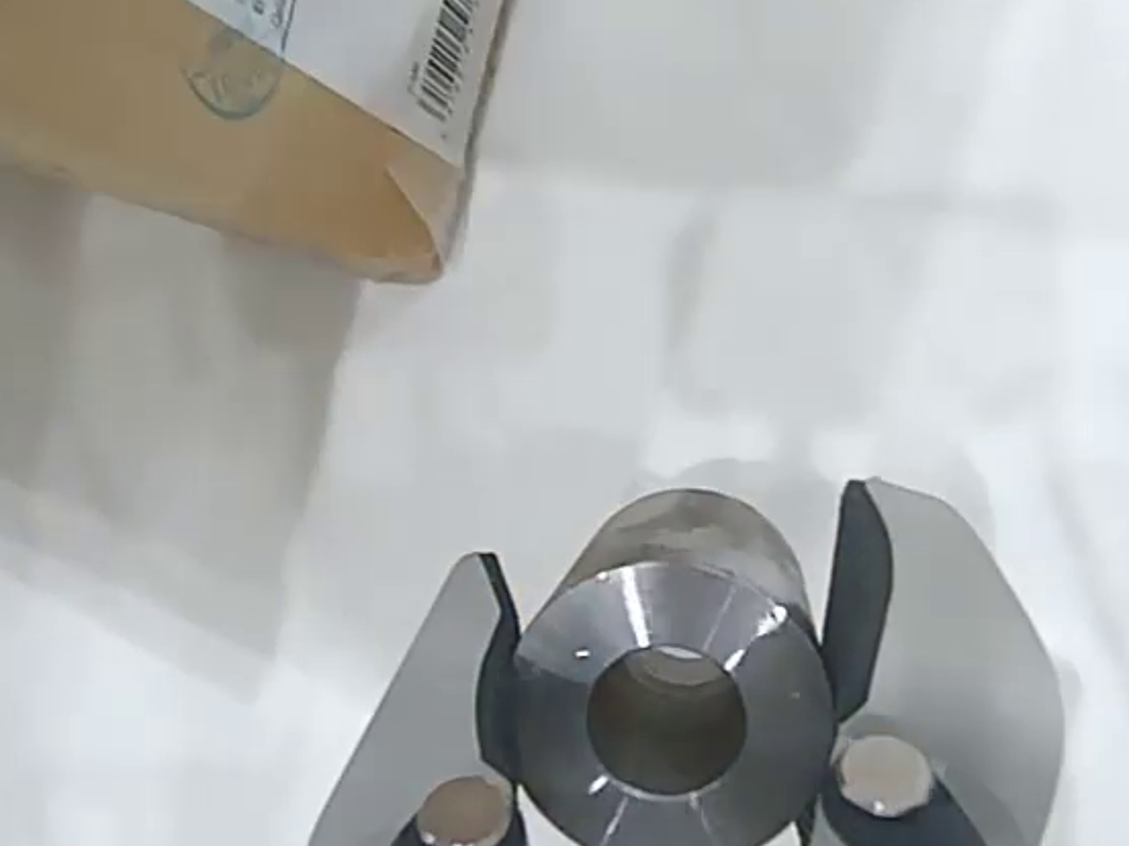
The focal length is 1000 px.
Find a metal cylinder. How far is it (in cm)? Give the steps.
Location: (675, 701)
Opposite edges: (518, 679), (827, 679)
Size in the image = 827 - 518 = 309 px
Real size ~ 3.0 cm
Distance from the camera = focal length * real size / size in the image = 1000 * 3.0 / 309 = 9.7 cm
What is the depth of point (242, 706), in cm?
23.1
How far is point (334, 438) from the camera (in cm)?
22.0
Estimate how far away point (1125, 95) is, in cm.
16.9
